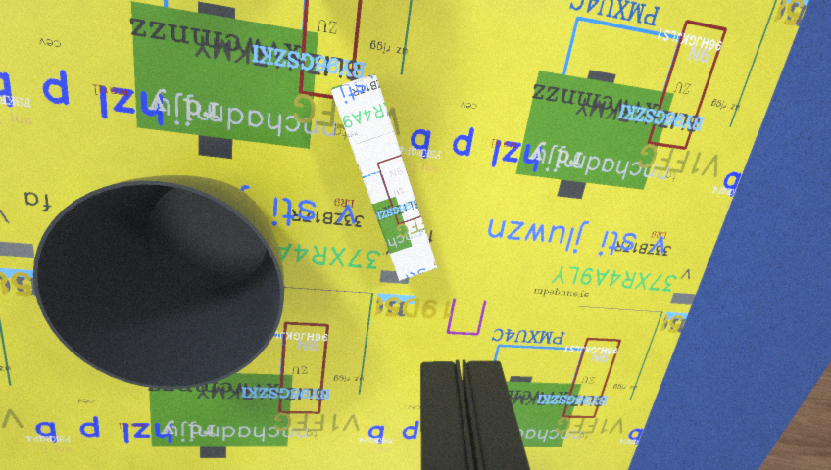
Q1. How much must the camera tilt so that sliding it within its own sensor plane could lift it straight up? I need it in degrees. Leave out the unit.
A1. 68

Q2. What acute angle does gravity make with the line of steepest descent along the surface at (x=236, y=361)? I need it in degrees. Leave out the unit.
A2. 6

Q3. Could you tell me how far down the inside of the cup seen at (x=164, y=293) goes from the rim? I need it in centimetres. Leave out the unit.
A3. 6.1

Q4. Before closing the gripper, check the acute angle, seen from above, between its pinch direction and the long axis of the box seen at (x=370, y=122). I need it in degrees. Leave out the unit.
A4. 74

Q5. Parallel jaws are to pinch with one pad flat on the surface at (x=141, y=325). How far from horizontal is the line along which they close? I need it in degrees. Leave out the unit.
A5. 13

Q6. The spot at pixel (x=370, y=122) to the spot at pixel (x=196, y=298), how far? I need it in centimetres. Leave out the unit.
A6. 12.4

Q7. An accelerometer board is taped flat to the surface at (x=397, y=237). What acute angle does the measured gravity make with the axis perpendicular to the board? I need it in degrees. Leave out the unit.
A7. 0

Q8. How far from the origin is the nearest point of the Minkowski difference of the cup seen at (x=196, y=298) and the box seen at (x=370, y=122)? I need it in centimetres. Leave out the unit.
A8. 4.5

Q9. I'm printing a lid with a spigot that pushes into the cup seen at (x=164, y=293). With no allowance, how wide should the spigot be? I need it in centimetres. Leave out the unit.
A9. 8.3

